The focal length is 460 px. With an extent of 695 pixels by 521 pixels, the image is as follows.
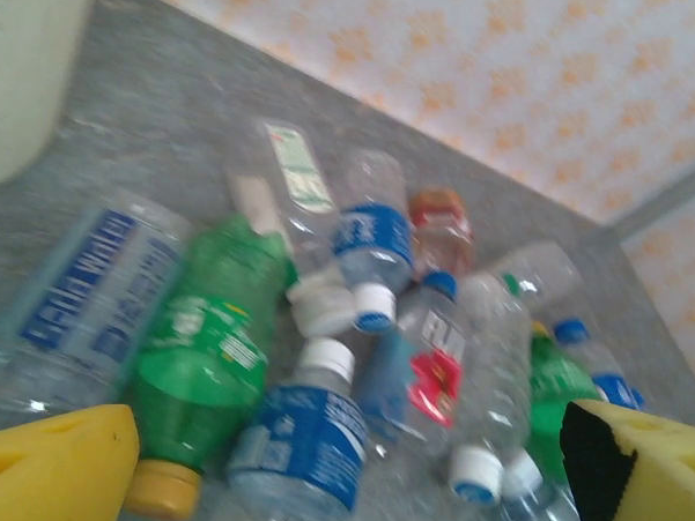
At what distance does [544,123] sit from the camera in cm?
67.1

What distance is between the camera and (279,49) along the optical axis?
0.545m

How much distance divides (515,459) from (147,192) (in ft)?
1.012

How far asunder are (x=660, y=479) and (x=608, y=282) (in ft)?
2.302

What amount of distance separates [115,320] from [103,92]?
22.7 centimetres

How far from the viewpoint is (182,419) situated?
0.654 feet

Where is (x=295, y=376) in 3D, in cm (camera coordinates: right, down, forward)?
(-3.0, 6.6, 25.9)

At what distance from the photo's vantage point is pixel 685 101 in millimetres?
663

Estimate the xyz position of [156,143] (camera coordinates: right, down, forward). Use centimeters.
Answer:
(-14.4, -8.8, 34.0)

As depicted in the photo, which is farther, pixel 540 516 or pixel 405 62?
pixel 405 62

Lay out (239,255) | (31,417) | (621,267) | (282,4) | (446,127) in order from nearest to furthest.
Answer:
1. (31,417)
2. (239,255)
3. (282,4)
4. (446,127)
5. (621,267)

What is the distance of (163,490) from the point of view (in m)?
0.182

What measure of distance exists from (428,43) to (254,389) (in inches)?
19.46

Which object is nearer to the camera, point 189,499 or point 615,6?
point 189,499

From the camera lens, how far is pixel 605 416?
0.265 ft

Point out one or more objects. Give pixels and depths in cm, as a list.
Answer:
- green bottle [201, 348]: 20.6 cm
- bin wall [17, 72]: 20.2 cm

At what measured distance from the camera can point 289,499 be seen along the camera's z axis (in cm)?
19.5

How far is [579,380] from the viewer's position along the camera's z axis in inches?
14.57
